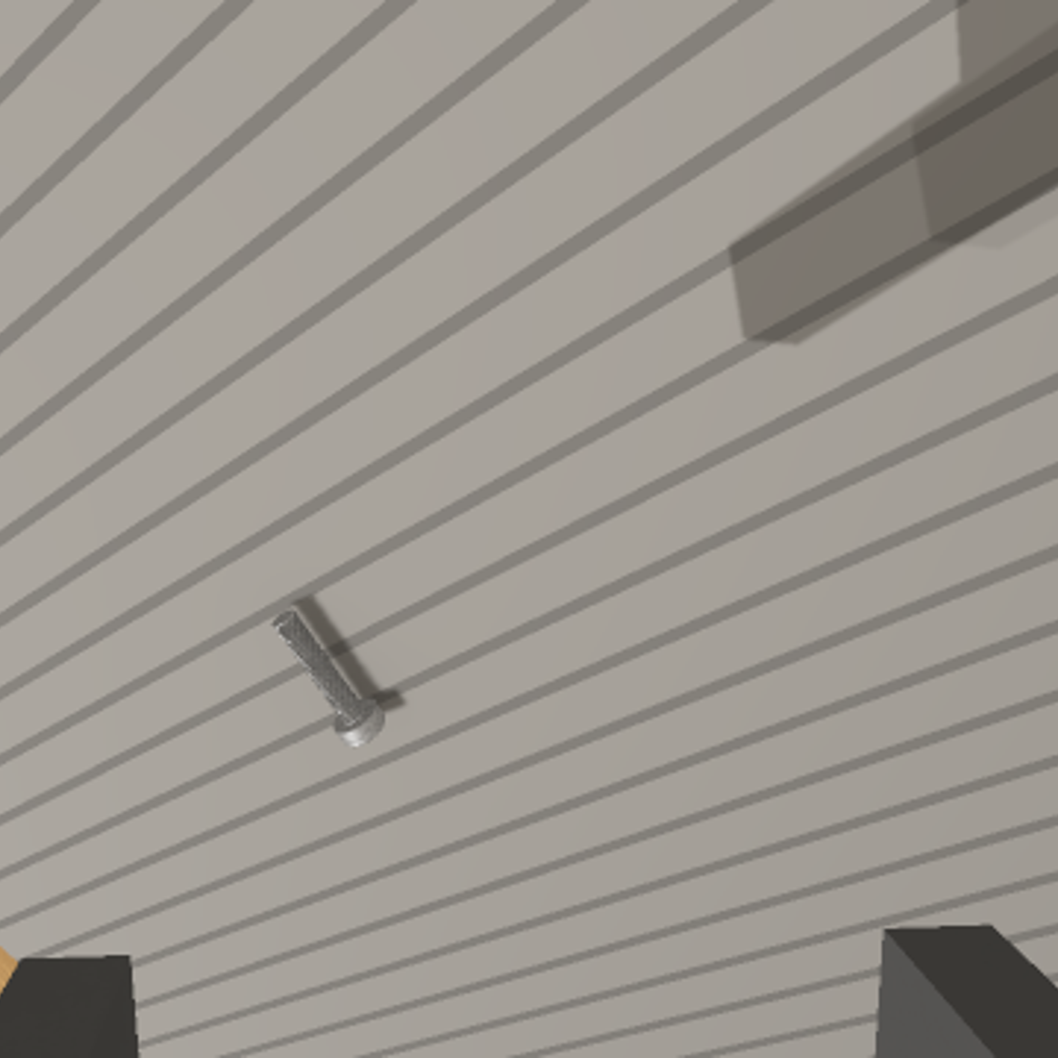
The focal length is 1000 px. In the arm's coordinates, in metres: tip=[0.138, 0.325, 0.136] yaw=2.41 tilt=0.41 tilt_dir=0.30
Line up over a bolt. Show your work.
Bolt: at (333, 683)
Where the gripper would land: (569, 461)
Offset right in the image ≈ -0.048 m
Offset up in the image ≈ -0.055 m
Image right, in the arm's axes = (cos(yaw), sin(yaw)) = (cos(2.41), sin(2.41)) = (-0.744, 0.668)
Image up, in the arm's axes = (-sin(yaw), cos(yaw)) = (-0.668, -0.744)
Move = offset right · image right + offset up · image up = -0.048 · (-0.744, 0.668) + (-0.055) · (-0.668, -0.744) = (0.072, 0.009) m
Target = tip + move = (0.138, 0.325) + (0.072, 0.009) = (0.210, 0.334) m
Length of the move = √(0.072² + 0.009²) = 0.073 m
Lined up before moving (within 0.02 m)? 0.073 ≥ 0.02, so no
